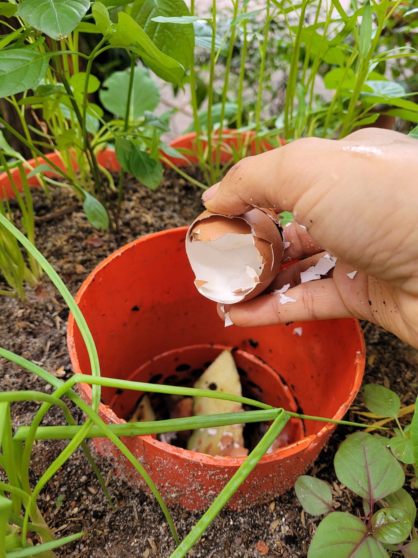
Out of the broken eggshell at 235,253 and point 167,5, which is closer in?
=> Point 167,5.
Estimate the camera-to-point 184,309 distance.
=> 12.5 in.
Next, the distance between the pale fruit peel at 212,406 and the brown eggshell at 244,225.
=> 5.0 in.
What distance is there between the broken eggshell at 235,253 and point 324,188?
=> 3.0 in.
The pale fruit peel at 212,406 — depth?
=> 12.1 in.
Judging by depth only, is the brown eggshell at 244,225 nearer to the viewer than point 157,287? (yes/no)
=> Yes.
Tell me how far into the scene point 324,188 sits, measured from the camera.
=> 7.1 in.
